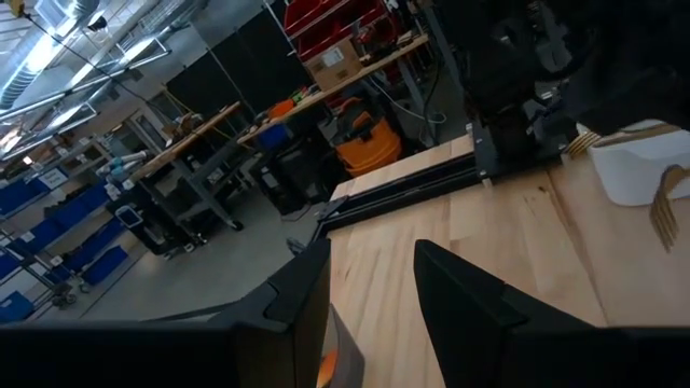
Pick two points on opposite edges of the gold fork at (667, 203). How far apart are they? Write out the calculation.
Physical size ≈ 7.2 cm
Endpoints: (660, 239), (675, 165)
Size in pixels = √((675 − 660)² + (239 − 165)²) = 76 px
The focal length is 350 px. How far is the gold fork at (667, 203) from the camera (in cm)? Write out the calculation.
Distance from the camera = focal length × physical size ÷ size in pixels = 350 × 7.2 ÷ 76 = 33.2 cm
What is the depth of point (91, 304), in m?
4.198
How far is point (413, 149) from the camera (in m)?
2.818
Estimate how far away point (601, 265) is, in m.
0.334
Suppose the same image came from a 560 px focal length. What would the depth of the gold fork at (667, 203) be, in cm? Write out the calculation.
Distance from the camera = focal length × physical size ÷ size in pixels = 560 × 7.2 ÷ 76 = 53.1 cm
